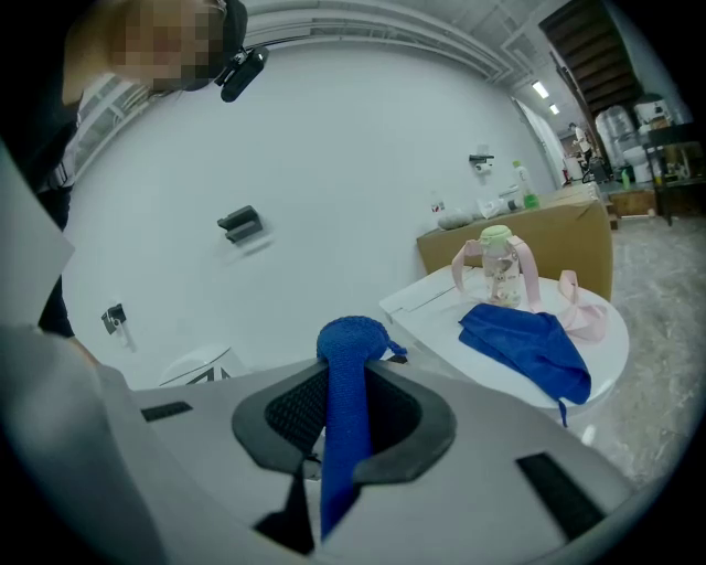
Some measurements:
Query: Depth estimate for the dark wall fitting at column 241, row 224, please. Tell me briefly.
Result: 0.682 metres from the camera.
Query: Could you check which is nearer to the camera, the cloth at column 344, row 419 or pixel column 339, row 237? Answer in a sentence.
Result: The nearer one is the cloth at column 344, row 419.
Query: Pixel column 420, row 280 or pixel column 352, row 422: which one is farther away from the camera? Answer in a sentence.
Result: Pixel column 420, row 280 lies farther out.
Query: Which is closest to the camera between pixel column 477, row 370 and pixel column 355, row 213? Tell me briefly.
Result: Pixel column 477, row 370, by the look of it.
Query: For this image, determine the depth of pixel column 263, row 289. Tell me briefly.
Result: 0.761 metres.
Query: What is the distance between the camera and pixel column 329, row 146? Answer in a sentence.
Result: Its depth is about 0.786 metres.
